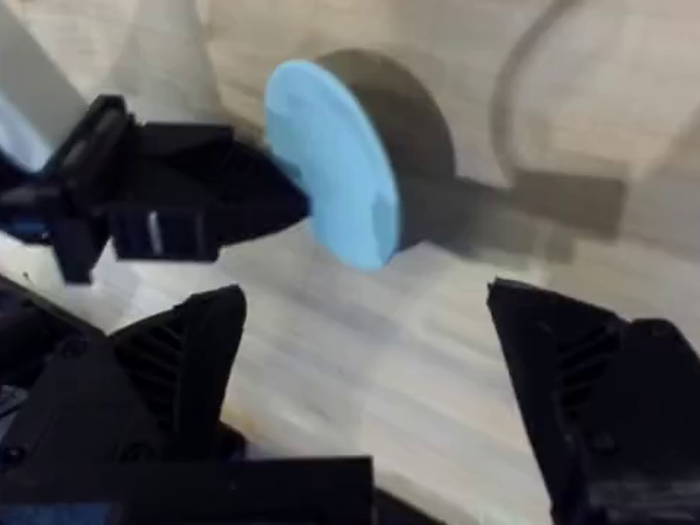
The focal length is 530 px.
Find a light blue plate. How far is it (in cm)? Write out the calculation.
Pixel: (323, 139)
Opposite edges: (284, 63), (386, 263)
Apparent size = √((386 - 284)² + (263 - 63)²) = 225 px
Physical size ≈ 11.2 cm
Distance = focal length · physical size / apparent size = 530 · 11.2 / 225 = 26.4 cm
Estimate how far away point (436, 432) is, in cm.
35.0
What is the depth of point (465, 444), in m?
0.341
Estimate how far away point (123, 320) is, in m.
0.492
